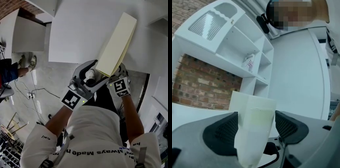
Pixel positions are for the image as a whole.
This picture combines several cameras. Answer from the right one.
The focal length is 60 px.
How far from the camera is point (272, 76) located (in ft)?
3.666

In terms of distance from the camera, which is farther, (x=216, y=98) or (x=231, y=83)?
(x=231, y=83)

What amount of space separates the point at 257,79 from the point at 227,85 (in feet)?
1.194

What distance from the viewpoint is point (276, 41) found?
4.321ft

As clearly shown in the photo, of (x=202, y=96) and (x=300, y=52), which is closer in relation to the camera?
(x=202, y=96)

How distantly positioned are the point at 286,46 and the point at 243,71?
1.198 meters

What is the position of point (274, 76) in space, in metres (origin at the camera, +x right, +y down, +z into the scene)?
(0.353, -0.144, 1.090)

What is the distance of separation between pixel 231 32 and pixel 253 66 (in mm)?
405

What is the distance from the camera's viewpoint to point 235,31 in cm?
40.9

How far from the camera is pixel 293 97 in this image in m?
0.797

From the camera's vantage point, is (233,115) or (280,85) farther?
(280,85)

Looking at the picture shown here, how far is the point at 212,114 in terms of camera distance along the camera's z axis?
451 millimetres

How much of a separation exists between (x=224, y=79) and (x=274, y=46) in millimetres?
1396

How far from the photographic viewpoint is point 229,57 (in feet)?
1.960

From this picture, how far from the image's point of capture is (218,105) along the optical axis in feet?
1.909

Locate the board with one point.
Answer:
[254, 127]

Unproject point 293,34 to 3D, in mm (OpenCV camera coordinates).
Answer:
(913, -1200, 1034)

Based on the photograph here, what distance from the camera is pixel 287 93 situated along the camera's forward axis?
87.1cm
